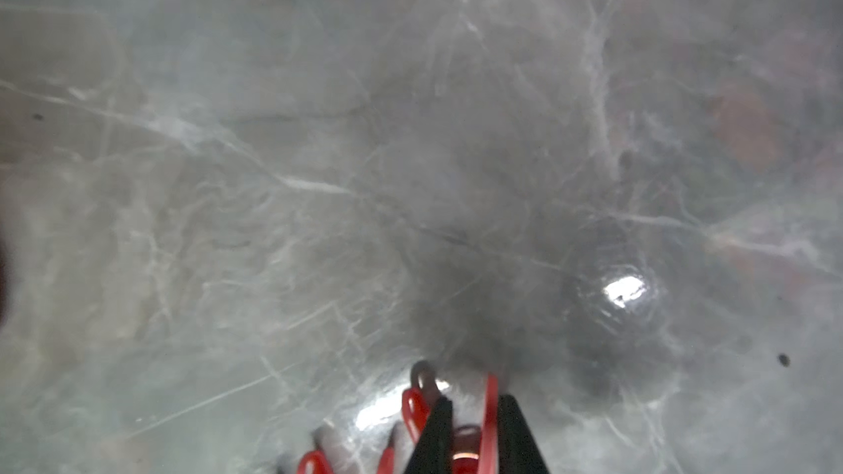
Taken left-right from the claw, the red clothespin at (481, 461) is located 5 mm to the right.
